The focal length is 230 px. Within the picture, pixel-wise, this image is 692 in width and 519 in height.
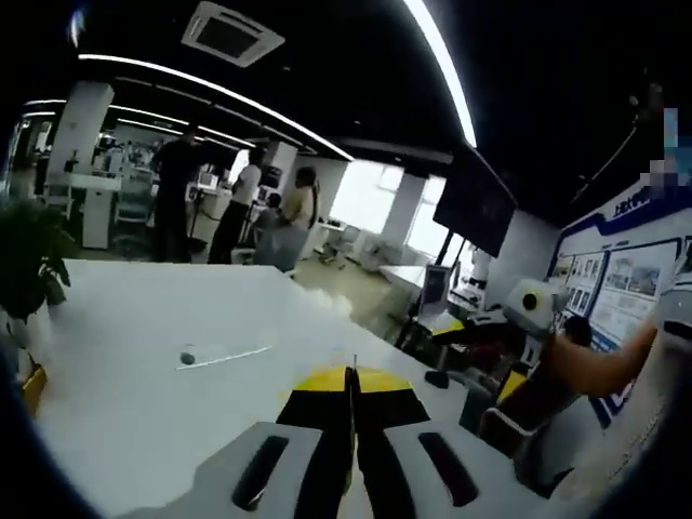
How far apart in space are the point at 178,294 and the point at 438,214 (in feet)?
3.224

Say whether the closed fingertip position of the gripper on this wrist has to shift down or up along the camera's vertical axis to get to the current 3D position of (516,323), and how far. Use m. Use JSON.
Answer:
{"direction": "down", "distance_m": 0.039}

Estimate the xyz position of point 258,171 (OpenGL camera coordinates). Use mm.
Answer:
(-1107, 1066, -2482)

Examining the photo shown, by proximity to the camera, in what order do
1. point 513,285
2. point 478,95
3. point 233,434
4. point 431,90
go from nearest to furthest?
point 233,434 → point 478,95 → point 431,90 → point 513,285

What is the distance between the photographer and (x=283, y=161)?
6.323 m

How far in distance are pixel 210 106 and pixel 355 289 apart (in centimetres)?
528.2

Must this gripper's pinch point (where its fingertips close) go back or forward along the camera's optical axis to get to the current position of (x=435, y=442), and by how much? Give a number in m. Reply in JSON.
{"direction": "back", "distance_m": 0.079}

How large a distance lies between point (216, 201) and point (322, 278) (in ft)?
11.279

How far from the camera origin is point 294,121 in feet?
12.777

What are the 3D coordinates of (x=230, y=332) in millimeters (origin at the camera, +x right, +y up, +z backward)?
(-364, -223, -606)

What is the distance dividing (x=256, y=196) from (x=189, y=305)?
10.811 feet

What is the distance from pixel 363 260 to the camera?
207.95 inches

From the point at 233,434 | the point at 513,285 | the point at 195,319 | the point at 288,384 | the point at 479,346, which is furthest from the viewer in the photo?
the point at 513,285

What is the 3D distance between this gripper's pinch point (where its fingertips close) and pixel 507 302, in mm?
263

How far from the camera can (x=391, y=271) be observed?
2.399 meters

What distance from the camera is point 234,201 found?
2.442 meters

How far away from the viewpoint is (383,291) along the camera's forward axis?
4.433m

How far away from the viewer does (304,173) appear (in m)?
2.086

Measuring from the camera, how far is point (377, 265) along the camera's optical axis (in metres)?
5.137

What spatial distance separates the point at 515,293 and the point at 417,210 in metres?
5.035

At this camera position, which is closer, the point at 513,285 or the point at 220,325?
the point at 220,325

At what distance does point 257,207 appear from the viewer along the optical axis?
3482 millimetres

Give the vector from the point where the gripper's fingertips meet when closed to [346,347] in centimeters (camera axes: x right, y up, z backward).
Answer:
(-1.0, -26.4, -65.0)

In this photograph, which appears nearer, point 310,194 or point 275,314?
point 275,314

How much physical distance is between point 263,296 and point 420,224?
15.020ft

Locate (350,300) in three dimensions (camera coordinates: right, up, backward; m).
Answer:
(0.011, -0.624, -3.472)

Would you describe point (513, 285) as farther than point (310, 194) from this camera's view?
Yes
